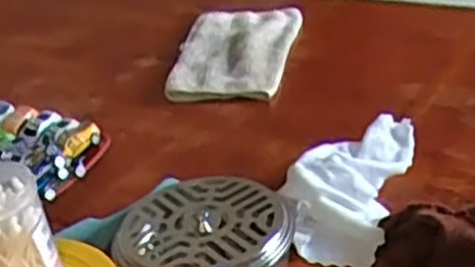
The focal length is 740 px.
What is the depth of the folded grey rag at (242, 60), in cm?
95.1
